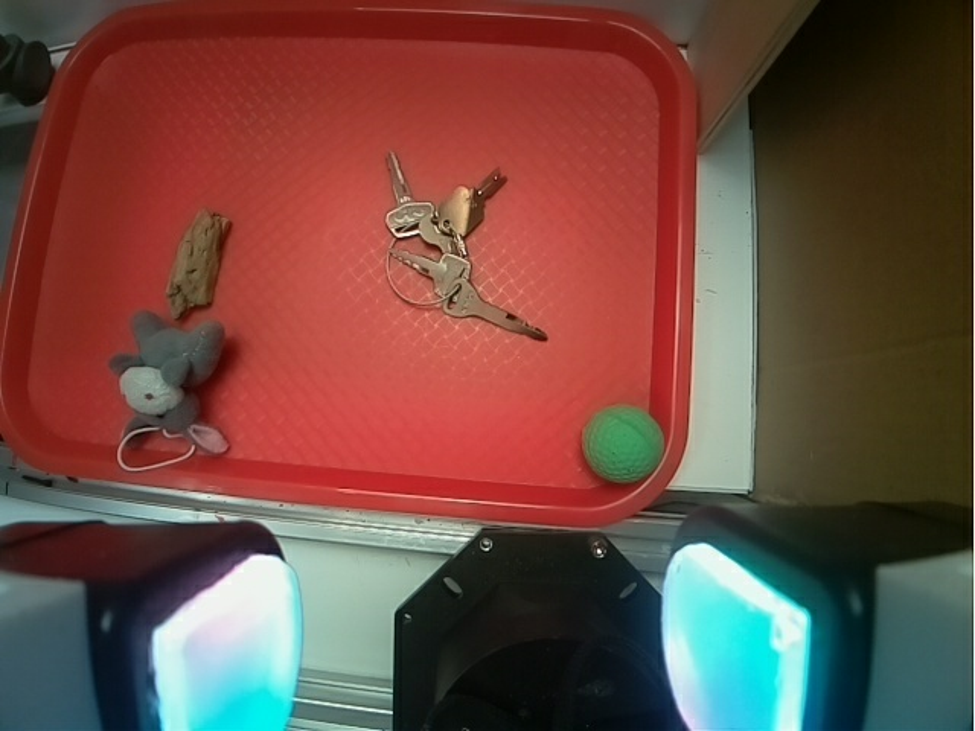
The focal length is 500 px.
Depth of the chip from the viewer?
29.3cm
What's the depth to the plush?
26.3cm
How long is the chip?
6.5cm
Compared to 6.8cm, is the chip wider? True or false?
false
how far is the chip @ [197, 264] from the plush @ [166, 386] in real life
7.8cm
